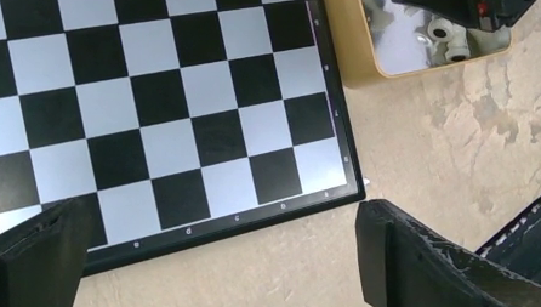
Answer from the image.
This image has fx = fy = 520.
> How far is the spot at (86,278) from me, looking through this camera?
around 31.5 cm
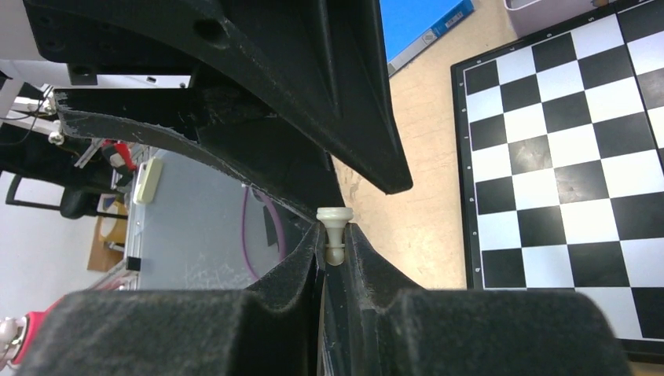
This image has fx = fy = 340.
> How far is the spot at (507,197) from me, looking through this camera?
around 28.9 cm
